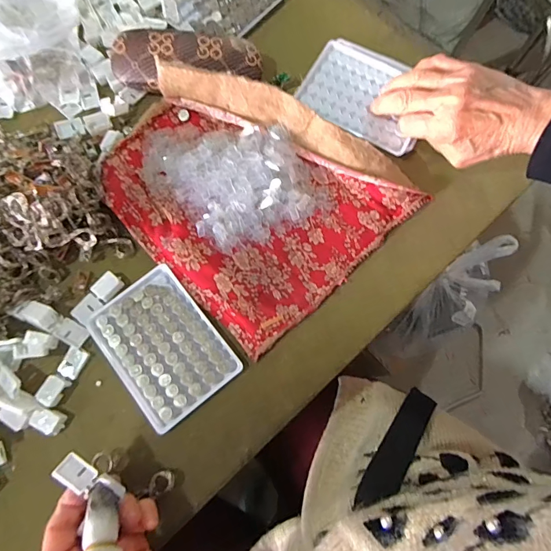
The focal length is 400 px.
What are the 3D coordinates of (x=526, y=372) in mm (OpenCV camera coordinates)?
(669, 258, 1071)

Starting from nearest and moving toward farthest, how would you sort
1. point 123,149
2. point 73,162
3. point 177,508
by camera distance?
point 177,508 → point 73,162 → point 123,149

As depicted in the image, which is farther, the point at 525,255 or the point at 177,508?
the point at 525,255

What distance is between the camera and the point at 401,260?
1.329ft

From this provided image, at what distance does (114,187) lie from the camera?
1.299ft

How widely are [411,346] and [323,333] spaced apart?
0.513 meters

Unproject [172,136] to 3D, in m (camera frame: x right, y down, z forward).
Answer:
(-0.109, -0.147, 0.428)

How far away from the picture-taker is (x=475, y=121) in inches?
13.92

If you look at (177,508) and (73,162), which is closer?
(177,508)

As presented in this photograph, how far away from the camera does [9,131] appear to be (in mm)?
433

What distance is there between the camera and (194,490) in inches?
13.66

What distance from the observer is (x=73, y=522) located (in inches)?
12.06

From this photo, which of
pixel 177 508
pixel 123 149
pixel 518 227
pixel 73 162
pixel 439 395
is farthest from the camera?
pixel 518 227

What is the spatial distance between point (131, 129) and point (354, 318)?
1.018 ft

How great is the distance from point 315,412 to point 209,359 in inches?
6.42

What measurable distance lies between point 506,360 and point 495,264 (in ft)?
0.871

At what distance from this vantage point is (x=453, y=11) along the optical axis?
4.157 ft

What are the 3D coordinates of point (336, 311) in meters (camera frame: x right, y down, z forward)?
(0.059, 0.034, 0.389)

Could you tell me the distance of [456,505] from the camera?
10.21 inches

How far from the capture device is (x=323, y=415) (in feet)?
1.514

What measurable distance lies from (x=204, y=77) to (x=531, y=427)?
3.729 feet

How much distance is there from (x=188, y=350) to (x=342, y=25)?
16.54 inches

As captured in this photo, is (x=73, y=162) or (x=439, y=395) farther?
(x=439, y=395)
